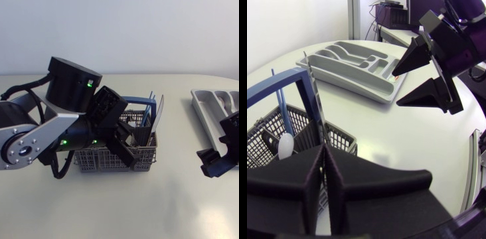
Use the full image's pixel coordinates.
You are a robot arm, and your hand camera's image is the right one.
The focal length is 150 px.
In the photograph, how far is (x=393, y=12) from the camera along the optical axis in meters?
1.017

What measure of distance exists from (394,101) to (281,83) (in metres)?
0.369

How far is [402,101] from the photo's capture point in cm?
23.2

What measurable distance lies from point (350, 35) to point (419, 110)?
0.680 m

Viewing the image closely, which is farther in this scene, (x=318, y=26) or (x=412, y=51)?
(x=318, y=26)

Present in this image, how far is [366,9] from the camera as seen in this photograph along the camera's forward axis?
3.750ft

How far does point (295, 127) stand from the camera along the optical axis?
0.842ft

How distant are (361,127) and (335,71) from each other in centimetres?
26.4

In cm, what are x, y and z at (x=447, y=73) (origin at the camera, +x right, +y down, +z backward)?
(11.9, -5.9, -18.3)

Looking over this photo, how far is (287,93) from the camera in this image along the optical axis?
43.0 cm

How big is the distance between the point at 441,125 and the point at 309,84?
0.383m

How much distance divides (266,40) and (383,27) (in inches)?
39.03

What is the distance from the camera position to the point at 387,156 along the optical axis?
1.061ft

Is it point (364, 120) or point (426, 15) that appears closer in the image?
point (426, 15)

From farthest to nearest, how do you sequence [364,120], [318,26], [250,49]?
[318,26]
[250,49]
[364,120]

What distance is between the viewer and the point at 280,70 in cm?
52.7

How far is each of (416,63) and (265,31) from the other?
2.220 feet

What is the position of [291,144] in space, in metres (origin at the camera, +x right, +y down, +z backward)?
(-0.094, 0.034, -0.174)

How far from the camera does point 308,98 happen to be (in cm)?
17.4

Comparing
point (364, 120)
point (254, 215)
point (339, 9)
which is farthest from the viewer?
point (339, 9)

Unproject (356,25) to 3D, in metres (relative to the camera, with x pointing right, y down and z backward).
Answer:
(-0.030, -0.562, -0.786)

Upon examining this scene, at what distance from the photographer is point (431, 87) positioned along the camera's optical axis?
18.6 centimetres

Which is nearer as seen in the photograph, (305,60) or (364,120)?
(364,120)
